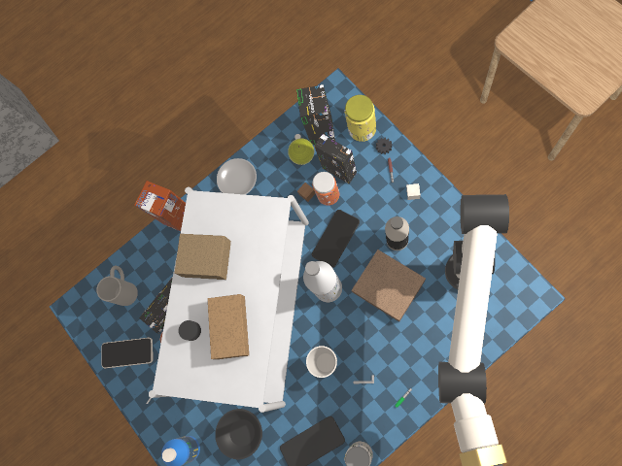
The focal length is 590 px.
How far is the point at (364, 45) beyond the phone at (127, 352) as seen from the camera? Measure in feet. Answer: 3.5
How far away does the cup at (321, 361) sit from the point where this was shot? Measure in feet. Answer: 5.1
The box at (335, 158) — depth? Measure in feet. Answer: 4.9
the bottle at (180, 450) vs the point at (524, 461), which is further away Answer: point at (524, 461)
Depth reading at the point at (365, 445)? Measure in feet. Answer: 4.7
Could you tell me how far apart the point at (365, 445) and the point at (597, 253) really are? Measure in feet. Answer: 4.6
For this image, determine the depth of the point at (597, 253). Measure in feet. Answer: 7.7
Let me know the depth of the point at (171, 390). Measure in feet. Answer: 4.5
